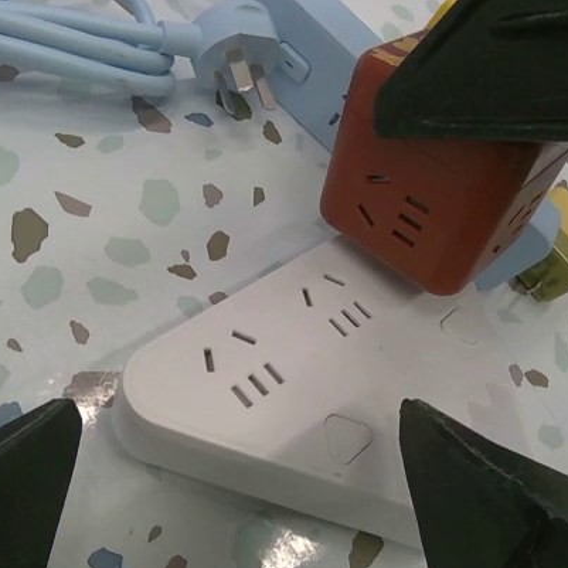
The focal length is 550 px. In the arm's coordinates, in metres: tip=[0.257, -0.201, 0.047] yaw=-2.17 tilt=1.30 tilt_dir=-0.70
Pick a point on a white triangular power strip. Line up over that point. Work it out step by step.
White triangular power strip: at (267, 400)
Where the gripper would land: (230, 418)
Error right in the picture ≈ 0.012 m
Error up in the picture ≈ 0.007 m
Picture right, in the arm's axes = (cos(yaw), sin(yaw)) = (cos(-2.17), sin(-2.17)) = (-0.564, -0.826)
Picture up, in the arm's axes = (-sin(yaw), cos(yaw)) = (0.826, -0.564)
Move = error right × picture right + error up × picture up = 0.012 × (-0.564, -0.826) + 0.007 × (0.826, -0.564) = (-0.001, -0.014) m
Goal = tip + move = (0.257, -0.201) + (-0.001, -0.014) = (0.256, -0.215) m
Distance to move = √((-0.001)² + (-0.014)²) = 0.014 m
Lined up to begin with (within 0.02 m)? 0.014 < 0.02, so yes
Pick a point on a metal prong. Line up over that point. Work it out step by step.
Metal prong: at (235, 54)
Where the gripper would land: (230, 418)
Error right in the picture ≈ -0.003 m
Error up in the picture ≈ 0.141 m
Picture right, in the arm's axes = (cos(yaw), sin(yaw)) = (cos(-2.17), sin(-2.17)) = (-0.564, -0.826)
Picture up, in the arm's axes = (-sin(yaw), cos(yaw)) = (0.826, -0.564)
Move = error right × picture right + error up × picture up = -0.003 × (-0.564, -0.826) + 0.141 × (0.826, -0.564) = (0.118, -0.077) m
Goal = tip + move = (0.257, -0.201) + (0.118, -0.077) = (0.375, -0.278) m
Distance to move = √(0.118² + (-0.077)²) = 0.141 m
Lined up to begin with (within 0.02 m)? 0.141 ≥ 0.02, so no
